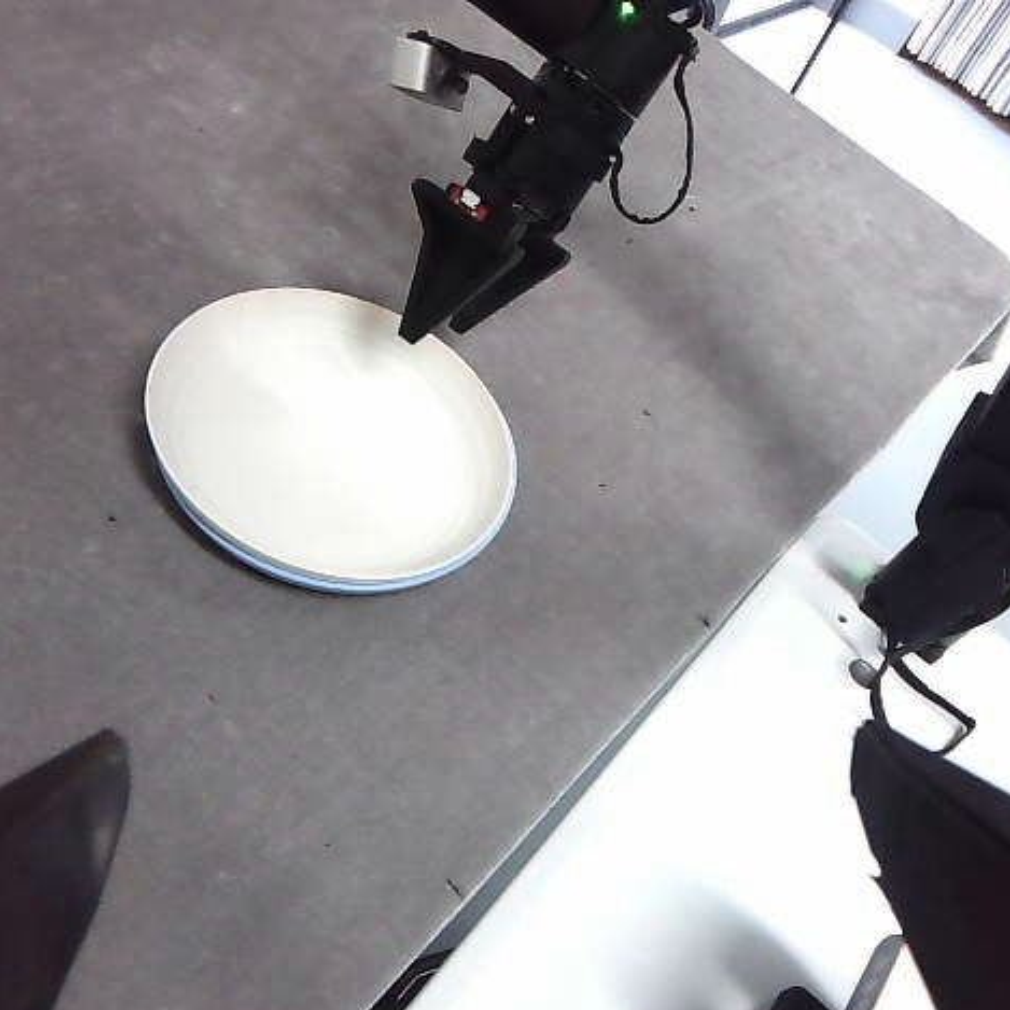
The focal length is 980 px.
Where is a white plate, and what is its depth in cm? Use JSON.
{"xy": [341, 453], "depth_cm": 55.4}
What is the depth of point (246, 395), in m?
0.555
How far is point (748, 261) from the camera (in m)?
0.811
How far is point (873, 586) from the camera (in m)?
0.612
